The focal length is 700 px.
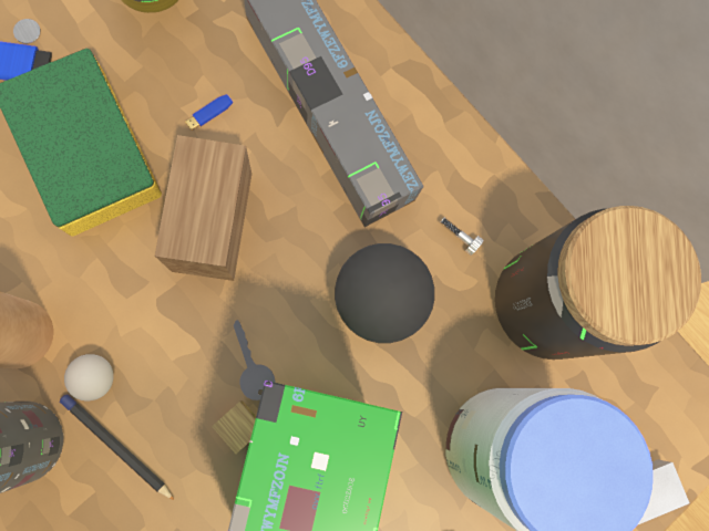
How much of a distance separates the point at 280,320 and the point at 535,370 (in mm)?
184

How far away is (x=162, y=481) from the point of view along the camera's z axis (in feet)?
1.505

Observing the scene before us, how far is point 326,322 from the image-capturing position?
49.0 centimetres

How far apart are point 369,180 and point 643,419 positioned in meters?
0.259

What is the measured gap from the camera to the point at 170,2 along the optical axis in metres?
0.515

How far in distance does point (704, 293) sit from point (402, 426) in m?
0.889

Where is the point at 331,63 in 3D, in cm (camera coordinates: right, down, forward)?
(-1.6, -14.0, 48.1)

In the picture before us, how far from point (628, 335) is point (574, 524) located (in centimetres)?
10.1

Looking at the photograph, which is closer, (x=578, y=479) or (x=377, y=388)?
(x=578, y=479)

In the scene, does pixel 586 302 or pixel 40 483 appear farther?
pixel 40 483

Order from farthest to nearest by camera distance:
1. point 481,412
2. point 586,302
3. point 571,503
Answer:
point 481,412 > point 586,302 > point 571,503

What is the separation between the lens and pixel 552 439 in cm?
35.2

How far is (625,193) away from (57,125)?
750 millimetres

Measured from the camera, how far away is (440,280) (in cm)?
50.1

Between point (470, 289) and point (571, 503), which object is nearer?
point (571, 503)

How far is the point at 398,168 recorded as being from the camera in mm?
472

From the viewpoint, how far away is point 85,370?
1.452 ft

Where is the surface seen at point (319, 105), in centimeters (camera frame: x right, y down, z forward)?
(-2.4, -10.9, 47.5)

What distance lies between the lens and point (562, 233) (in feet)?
1.299

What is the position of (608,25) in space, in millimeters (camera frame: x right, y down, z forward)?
(278, -262, 761)

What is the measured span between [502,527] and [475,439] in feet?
0.363

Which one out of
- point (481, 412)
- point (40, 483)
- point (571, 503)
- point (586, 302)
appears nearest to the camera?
point (571, 503)

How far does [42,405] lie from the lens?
18.05 inches
